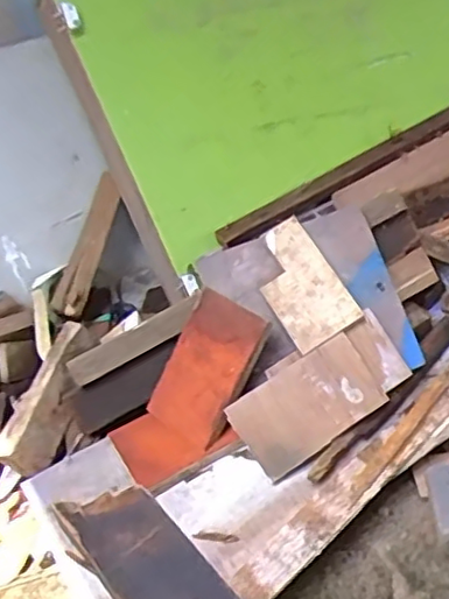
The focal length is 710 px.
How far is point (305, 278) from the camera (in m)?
0.96
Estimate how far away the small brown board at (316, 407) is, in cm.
91.4
